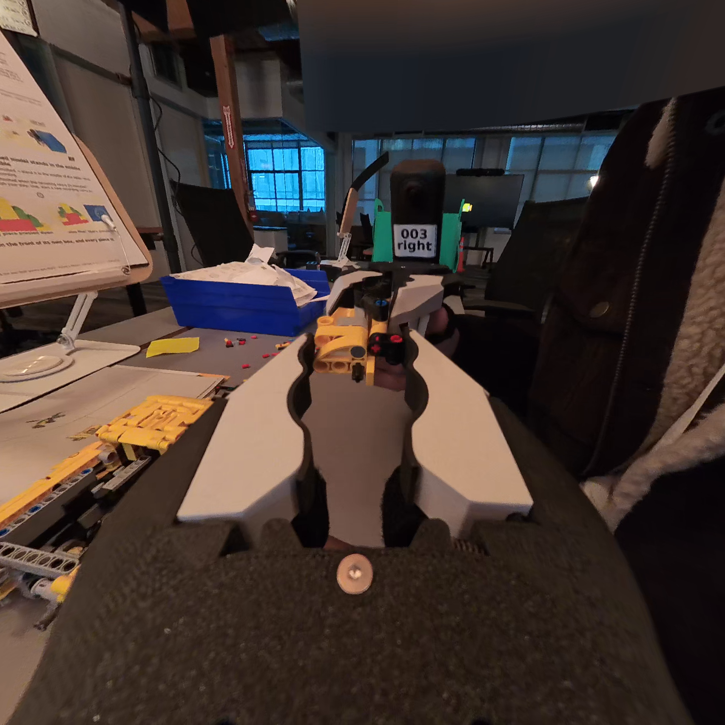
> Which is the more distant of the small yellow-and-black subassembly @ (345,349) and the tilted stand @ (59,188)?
the tilted stand
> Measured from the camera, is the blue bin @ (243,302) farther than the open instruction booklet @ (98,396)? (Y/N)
Y
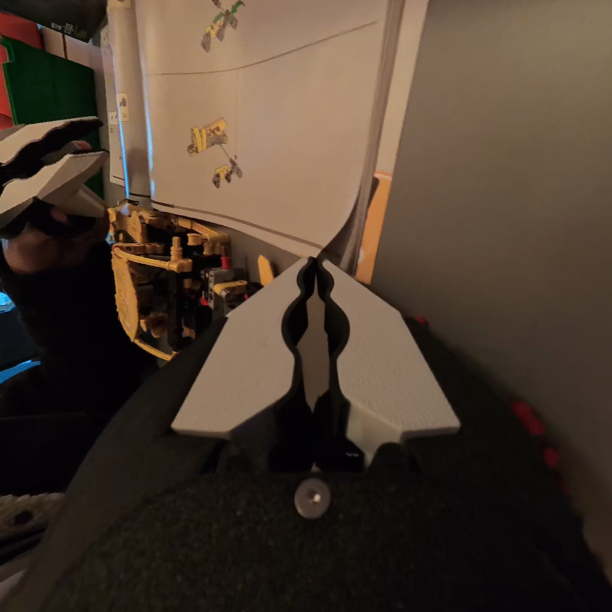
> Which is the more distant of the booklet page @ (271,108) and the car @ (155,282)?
the car
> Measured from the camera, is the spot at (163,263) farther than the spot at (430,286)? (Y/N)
Y
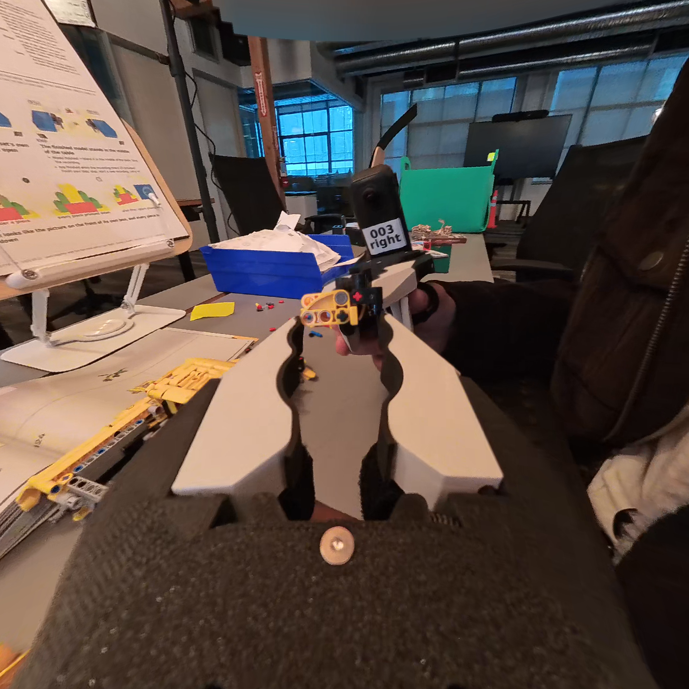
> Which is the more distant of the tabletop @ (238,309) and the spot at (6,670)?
the tabletop @ (238,309)
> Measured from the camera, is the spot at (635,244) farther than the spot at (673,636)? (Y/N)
Y
